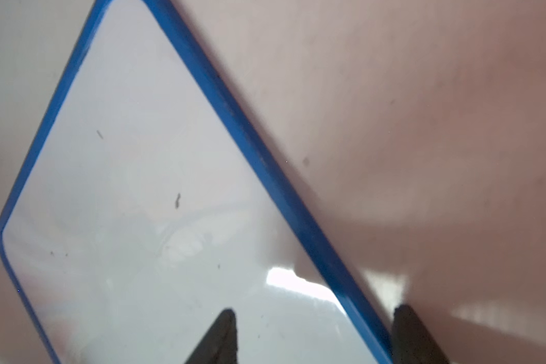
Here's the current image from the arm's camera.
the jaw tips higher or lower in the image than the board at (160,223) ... lower
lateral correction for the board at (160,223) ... left
